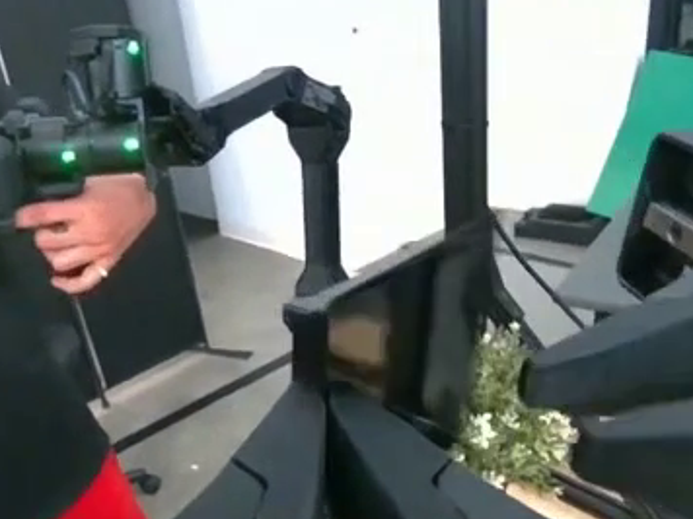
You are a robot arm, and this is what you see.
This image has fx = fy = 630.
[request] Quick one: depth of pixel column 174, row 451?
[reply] 2.37 m
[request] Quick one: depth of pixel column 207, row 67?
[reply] 3.58 m
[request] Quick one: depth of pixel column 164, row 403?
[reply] 2.67 m
